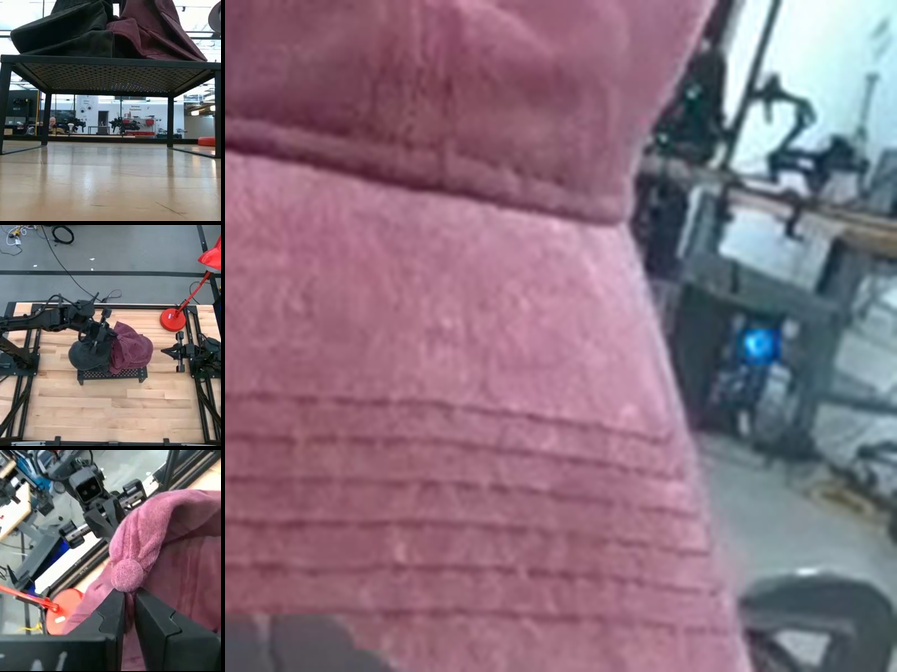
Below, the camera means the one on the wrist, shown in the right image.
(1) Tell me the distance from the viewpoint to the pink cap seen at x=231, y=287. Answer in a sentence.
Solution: The distance from the camera to the pink cap seen at x=231, y=287 is 0.183 m.
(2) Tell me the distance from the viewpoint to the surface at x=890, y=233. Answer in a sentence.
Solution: The distance from the camera to the surface at x=890, y=233 is 5.460 m.
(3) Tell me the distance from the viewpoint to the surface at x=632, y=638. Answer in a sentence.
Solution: The distance from the camera to the surface at x=632, y=638 is 0.194 m.
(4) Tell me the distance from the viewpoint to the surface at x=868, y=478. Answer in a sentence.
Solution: The distance from the camera to the surface at x=868, y=478 is 4.988 m.
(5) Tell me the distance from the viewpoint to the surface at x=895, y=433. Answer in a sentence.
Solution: The distance from the camera to the surface at x=895, y=433 is 5.246 m.
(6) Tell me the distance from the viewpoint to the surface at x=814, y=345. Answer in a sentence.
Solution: The distance from the camera to the surface at x=814, y=345 is 5.436 m.
